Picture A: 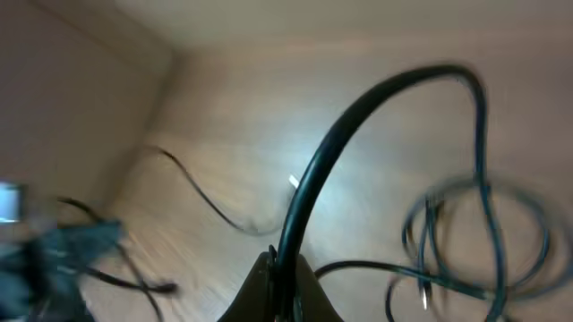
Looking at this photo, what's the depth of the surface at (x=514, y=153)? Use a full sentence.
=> From where the picture was taken, the surface at (x=514, y=153) is about 335 mm away.
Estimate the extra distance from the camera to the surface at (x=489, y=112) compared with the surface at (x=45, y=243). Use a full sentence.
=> From the camera, the surface at (x=489, y=112) is more distant than the surface at (x=45, y=243) by 79 mm.
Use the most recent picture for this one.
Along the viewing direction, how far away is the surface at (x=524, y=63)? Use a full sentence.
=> The surface at (x=524, y=63) appears at a camera distance of 357 mm.
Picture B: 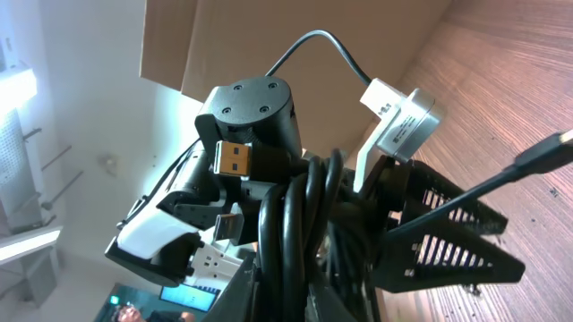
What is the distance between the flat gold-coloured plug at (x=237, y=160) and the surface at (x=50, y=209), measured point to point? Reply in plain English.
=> Straight-line distance, the flat gold-coloured plug at (x=237, y=160) to the surface at (x=50, y=209): 4471 mm.
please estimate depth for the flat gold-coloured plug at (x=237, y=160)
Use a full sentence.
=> The range from the camera to the flat gold-coloured plug at (x=237, y=160) is 189 mm.
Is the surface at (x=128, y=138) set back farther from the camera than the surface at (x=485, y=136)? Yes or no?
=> yes
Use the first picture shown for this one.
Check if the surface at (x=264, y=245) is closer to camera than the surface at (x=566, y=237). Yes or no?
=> no
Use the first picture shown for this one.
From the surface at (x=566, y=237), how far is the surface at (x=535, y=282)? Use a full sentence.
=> The surface at (x=566, y=237) and the surface at (x=535, y=282) are 54 mm apart.
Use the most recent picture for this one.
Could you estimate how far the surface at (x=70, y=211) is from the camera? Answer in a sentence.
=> The camera's distance to the surface at (x=70, y=211) comes out to 3688 mm.
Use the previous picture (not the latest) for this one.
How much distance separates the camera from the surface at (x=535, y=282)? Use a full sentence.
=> The surface at (x=535, y=282) lies at roughly 292 mm from the camera.
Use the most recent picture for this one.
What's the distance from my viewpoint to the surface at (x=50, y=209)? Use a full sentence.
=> The estimated depth of the surface at (x=50, y=209) from the camera is 3568 mm.
